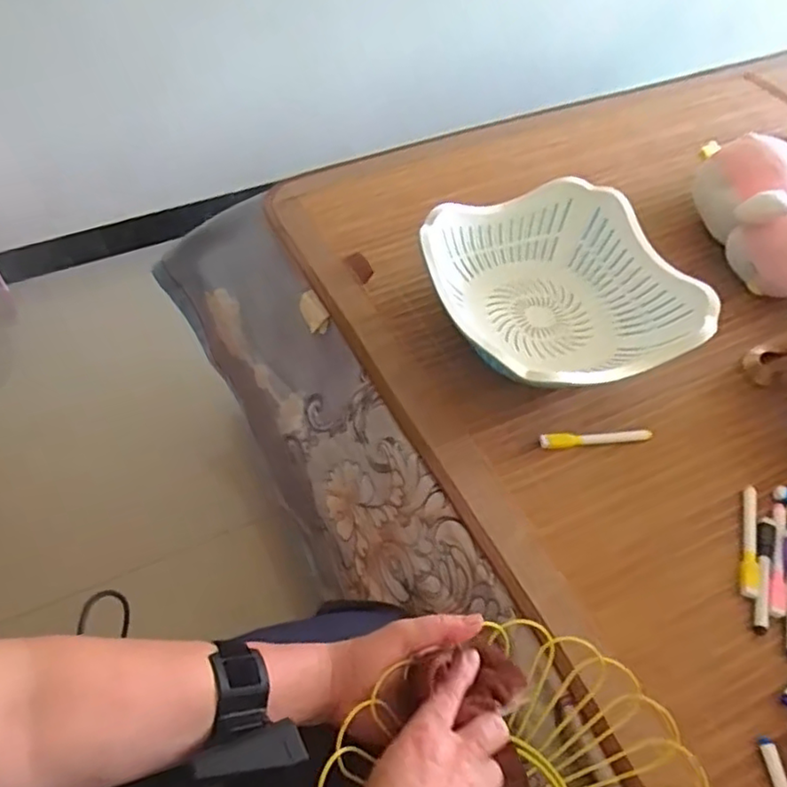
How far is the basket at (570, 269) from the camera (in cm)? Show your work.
Opposite edges: (434, 289), (714, 289)
Actual size across the line of sight ≈ 30.7 cm
Size in pixels = 714 - 434 = 280 px
Focal length ≈ 620 px
Distance = focal length × actual size / size in pixels = 620 × 30.7 / 280 = 68.0 cm
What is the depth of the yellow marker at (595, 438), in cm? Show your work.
Opposite edges: (539, 441), (651, 437)
Actual size across the line of sight ≈ 11.4 cm
Size in pixels = √((651 - 539)² + (441 - 437)²) = 112 px
Distance = focal length × actual size / size in pixels = 620 × 11.4 / 112 = 63.1 cm
